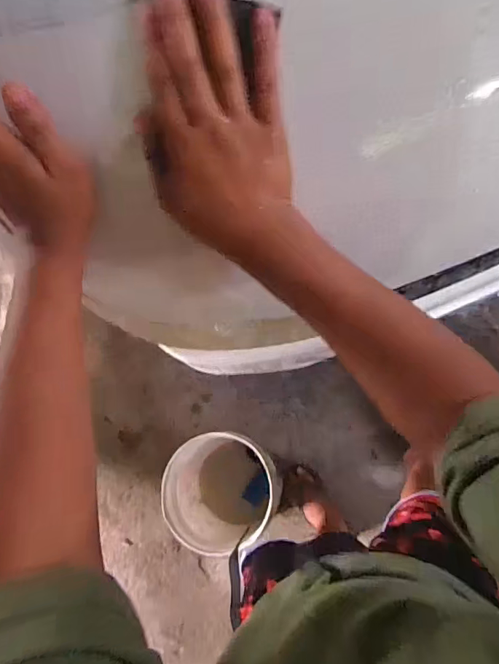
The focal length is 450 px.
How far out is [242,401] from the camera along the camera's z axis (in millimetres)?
1472

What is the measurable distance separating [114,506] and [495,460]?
141.9cm

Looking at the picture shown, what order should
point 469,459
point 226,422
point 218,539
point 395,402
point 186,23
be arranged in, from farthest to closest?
point 226,422 > point 218,539 > point 395,402 > point 469,459 > point 186,23

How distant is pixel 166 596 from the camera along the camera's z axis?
1.411 metres

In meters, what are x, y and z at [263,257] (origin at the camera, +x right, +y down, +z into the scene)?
(0.010, -0.053, 0.320)

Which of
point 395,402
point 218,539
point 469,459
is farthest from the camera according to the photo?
point 218,539

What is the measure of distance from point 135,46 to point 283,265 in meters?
0.166

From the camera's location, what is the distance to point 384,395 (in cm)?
34.8

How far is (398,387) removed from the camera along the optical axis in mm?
339

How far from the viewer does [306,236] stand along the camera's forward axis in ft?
1.048

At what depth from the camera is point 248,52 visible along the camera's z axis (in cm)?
28.7

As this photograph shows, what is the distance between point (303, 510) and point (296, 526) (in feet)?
0.200

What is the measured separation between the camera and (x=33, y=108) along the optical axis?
0.279 meters

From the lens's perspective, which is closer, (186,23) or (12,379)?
(186,23)

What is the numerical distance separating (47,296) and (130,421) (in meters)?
1.272

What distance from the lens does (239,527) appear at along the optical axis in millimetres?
1366

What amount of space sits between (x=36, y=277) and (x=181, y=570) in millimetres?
1374

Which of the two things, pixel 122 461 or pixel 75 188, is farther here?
pixel 122 461

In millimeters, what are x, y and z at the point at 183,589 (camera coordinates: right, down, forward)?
(-212, 824, 1415)

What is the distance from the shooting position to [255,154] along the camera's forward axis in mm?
306

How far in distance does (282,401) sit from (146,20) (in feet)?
4.048

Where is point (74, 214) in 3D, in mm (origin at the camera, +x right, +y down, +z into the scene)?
(-126, -85, 326)

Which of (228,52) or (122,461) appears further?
(122,461)
